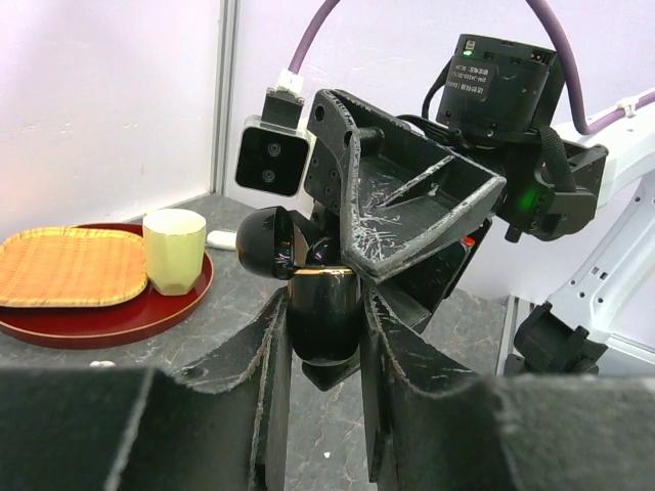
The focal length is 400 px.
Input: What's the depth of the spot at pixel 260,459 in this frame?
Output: 0.07m.
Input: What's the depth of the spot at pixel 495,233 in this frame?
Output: 0.77m.
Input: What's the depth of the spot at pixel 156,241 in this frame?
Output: 0.54m.
